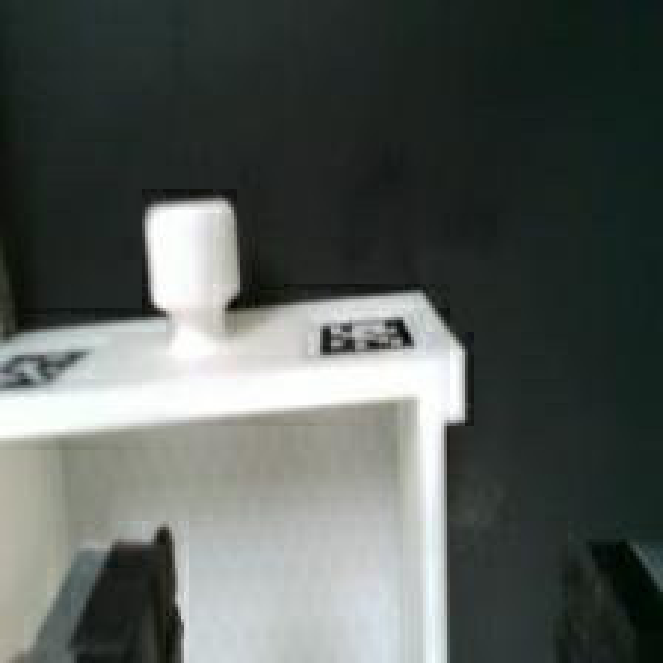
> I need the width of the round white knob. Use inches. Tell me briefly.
About 0.8 inches.
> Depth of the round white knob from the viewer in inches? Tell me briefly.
It's roughly 4.1 inches from the lens.
